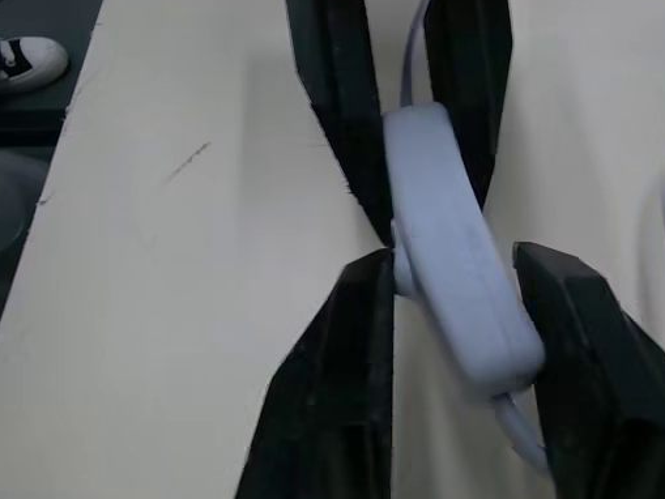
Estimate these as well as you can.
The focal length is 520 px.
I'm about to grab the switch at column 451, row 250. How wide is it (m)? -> ~0.018 m
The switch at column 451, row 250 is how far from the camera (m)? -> ~0.084 m
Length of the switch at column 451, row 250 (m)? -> ~0.055 m
